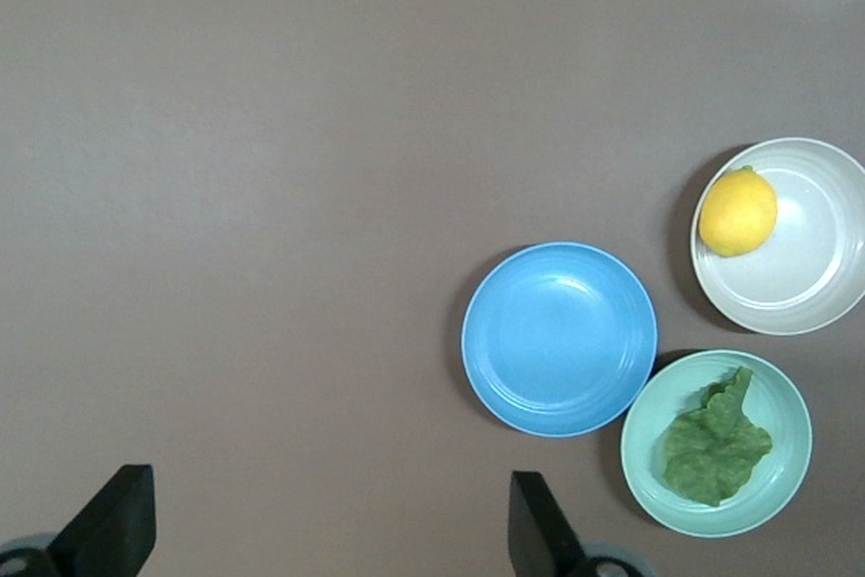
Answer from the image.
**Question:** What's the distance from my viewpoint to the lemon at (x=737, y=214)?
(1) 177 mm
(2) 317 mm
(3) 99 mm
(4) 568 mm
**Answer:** 4

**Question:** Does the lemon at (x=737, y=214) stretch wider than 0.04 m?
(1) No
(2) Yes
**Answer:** 2

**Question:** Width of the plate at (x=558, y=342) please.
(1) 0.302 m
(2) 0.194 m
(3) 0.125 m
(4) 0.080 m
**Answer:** 2

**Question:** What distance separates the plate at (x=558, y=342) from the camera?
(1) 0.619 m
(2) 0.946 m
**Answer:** 1

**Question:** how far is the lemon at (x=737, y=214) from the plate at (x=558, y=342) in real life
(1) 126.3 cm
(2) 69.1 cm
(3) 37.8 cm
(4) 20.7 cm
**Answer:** 4

